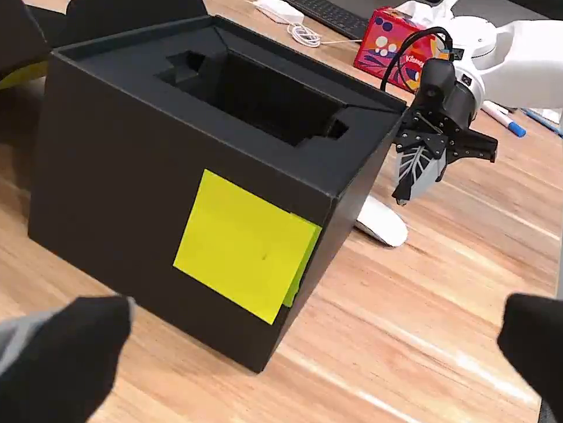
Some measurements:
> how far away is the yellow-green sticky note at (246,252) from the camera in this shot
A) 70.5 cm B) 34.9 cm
B)
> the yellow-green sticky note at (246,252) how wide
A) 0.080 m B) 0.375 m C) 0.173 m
A)
